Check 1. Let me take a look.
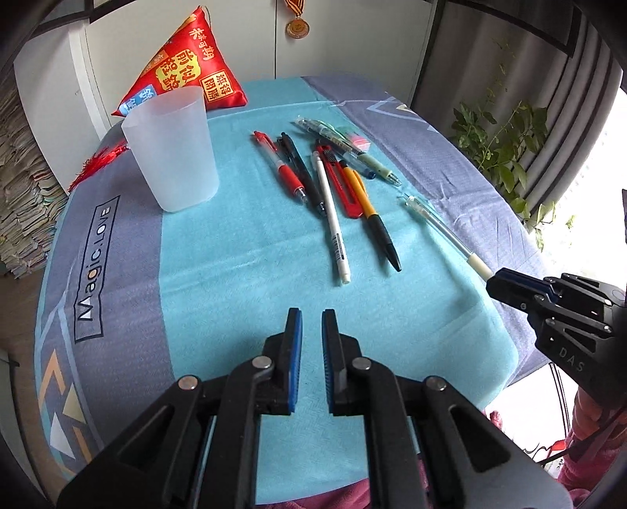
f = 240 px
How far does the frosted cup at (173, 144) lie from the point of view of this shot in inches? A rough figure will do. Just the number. 6
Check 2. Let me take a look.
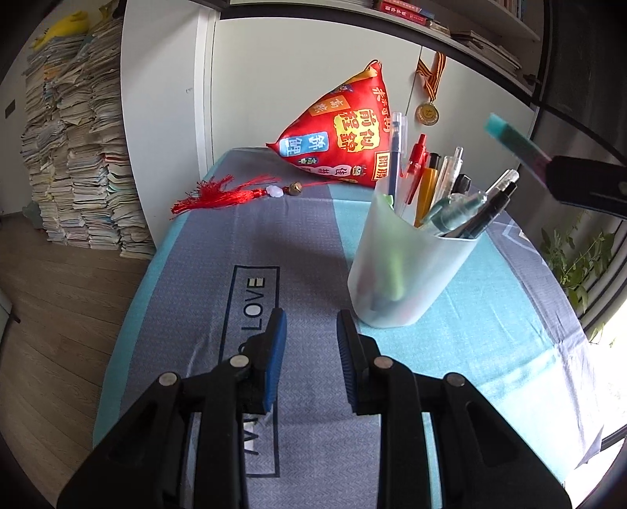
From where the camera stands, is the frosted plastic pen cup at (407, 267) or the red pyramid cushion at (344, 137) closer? frosted plastic pen cup
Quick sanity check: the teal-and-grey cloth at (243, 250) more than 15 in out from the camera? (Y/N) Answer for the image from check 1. N
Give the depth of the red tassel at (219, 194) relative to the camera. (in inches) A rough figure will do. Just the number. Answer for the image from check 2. 11
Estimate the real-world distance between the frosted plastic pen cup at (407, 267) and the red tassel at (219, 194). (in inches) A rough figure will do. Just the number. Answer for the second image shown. 9
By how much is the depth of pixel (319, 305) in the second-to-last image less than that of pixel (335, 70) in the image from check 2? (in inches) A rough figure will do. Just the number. 12
